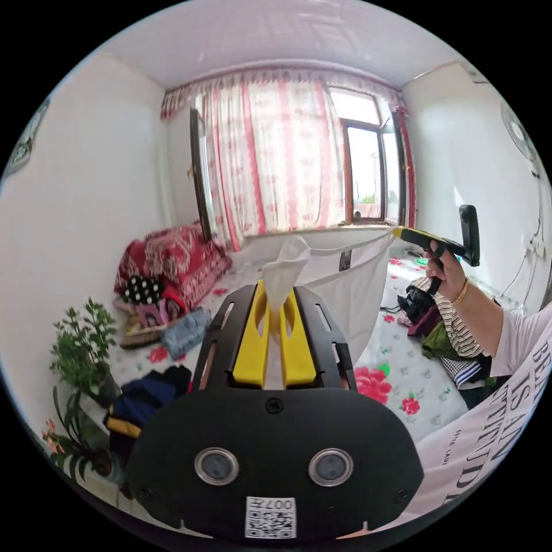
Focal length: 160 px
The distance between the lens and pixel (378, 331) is 0.883 m.
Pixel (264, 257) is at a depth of 2.236 m.
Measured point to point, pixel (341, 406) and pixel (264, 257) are 2.232 m apart.
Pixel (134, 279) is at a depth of 1.106 m.
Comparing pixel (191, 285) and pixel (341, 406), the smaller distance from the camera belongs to pixel (341, 406).
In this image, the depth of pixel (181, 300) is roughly 1.197 m.
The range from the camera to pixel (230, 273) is 2.030 m.
